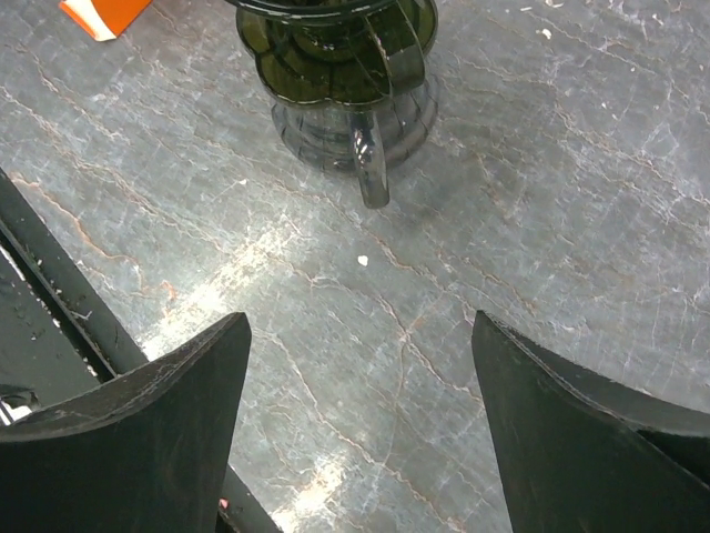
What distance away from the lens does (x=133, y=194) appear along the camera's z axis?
0.335 metres

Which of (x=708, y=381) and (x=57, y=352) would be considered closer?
(x=708, y=381)

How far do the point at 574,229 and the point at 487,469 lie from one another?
0.533 ft

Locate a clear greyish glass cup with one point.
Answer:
[355,128]

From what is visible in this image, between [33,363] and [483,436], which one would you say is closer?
[483,436]

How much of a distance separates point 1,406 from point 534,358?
35.2cm

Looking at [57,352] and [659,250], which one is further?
[57,352]

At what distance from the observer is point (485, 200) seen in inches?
12.42

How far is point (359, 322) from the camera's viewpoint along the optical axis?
311mm

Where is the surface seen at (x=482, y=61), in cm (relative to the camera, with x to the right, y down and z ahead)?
(8.9, -14.2, 32.9)

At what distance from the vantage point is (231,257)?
32.4 centimetres

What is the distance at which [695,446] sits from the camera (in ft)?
0.160

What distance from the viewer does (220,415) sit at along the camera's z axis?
0.119 m

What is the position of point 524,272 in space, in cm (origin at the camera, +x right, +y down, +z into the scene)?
(11.0, 0.4, 30.7)

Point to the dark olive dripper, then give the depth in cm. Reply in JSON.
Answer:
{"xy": [342, 44], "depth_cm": 22.5}

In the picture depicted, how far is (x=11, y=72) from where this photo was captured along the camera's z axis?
0.356 metres

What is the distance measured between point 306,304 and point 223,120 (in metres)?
0.143

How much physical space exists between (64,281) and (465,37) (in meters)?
0.327

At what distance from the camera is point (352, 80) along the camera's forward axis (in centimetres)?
22.4
